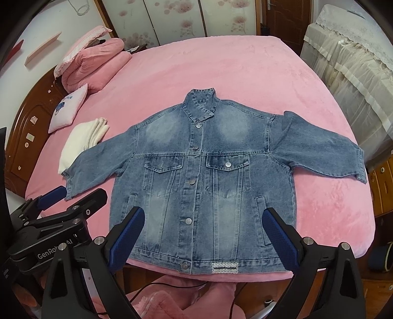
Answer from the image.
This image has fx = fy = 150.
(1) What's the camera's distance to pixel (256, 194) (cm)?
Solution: 49.8 cm from the camera.
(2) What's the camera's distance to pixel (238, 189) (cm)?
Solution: 51.3 cm from the camera.
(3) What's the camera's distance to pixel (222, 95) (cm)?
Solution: 75.6 cm from the camera.
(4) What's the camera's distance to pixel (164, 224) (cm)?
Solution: 48.9 cm from the camera.
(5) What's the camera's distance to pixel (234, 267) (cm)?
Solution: 39.5 cm from the camera.
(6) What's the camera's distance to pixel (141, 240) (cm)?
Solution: 47.3 cm from the camera.
